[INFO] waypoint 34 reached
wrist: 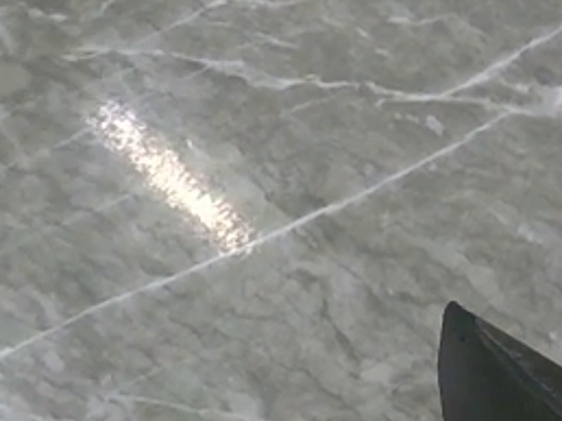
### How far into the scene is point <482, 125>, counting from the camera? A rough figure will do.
366 millimetres.

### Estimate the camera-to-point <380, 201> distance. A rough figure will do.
360 millimetres.

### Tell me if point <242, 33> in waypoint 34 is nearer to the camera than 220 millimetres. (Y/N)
N.

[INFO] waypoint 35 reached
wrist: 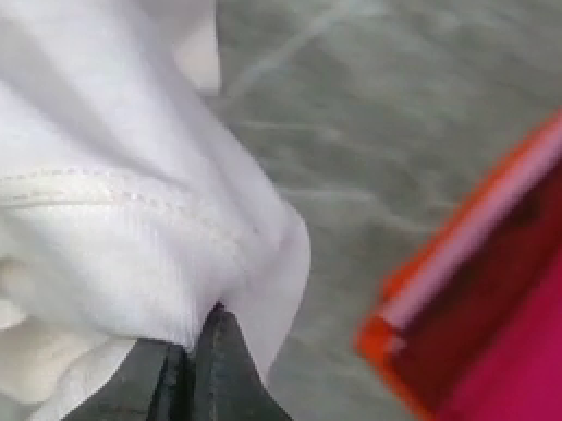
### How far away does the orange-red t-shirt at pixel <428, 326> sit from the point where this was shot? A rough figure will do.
352 millimetres.

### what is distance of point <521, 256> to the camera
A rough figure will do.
341 millimetres.

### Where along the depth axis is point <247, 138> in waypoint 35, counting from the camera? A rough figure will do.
378 millimetres.

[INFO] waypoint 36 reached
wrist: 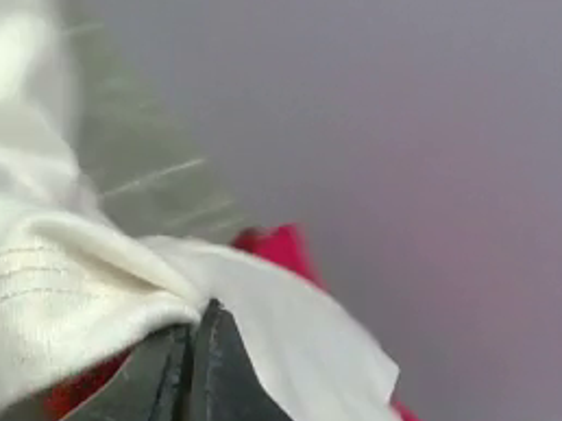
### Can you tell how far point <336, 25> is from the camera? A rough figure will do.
660 millimetres.

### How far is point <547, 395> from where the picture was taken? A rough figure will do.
746 millimetres.

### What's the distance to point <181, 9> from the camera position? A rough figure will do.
725 millimetres.

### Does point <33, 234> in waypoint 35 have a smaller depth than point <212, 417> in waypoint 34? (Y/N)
Y.

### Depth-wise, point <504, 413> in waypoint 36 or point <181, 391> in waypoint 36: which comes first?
Point <181, 391> in waypoint 36.

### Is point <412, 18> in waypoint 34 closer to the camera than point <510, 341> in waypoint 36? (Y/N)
Y.

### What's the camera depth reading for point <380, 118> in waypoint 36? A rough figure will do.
686 millimetres.

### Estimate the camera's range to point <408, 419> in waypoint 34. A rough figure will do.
339 millimetres.

